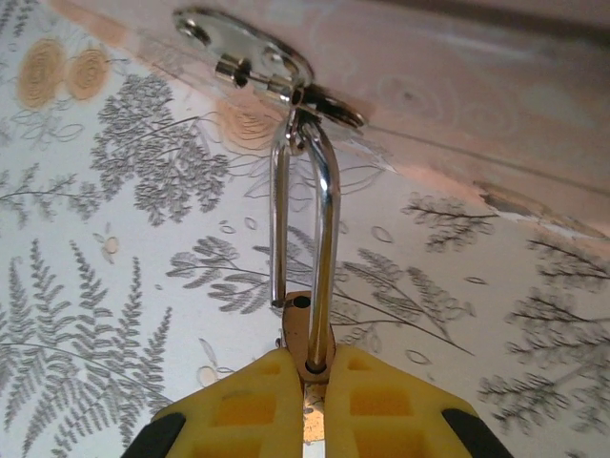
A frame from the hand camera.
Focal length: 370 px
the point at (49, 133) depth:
19.2 cm.
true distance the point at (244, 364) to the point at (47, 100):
17.7 cm.
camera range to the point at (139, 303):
15.2 cm.
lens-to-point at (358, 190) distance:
12.0 cm.
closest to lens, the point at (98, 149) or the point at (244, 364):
The point at (244, 364).
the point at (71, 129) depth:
18.4 cm.
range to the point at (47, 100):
19.6 cm.
